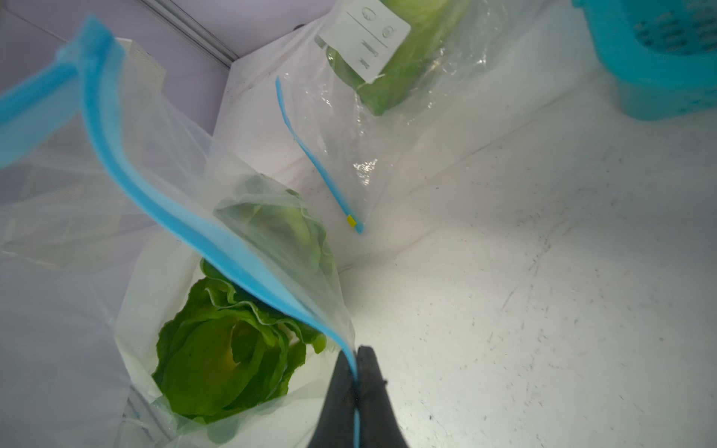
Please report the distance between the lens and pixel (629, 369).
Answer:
Depth: 16.5 centimeters.
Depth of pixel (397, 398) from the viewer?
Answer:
That's 24.1 centimeters.
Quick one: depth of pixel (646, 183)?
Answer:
The depth is 17.8 centimeters.
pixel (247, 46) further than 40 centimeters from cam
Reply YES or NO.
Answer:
YES
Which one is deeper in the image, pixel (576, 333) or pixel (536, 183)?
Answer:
That's pixel (536, 183).
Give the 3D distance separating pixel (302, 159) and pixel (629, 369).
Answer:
~39.2 centimeters
